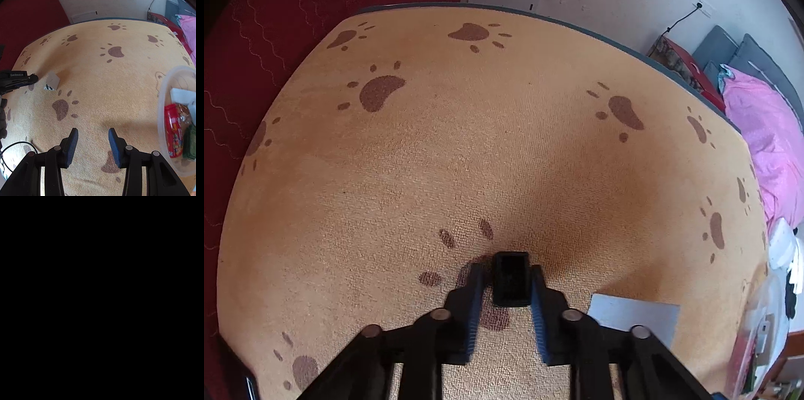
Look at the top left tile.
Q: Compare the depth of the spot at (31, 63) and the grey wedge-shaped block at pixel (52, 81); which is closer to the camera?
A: grey wedge-shaped block at pixel (52, 81)
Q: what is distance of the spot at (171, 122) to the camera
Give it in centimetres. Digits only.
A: 10.9
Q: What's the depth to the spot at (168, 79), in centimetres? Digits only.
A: 12.7
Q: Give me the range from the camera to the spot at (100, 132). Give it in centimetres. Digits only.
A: 15.1
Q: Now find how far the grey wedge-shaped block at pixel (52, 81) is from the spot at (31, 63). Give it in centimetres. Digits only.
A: 21.0
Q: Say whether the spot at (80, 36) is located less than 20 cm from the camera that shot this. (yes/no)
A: No
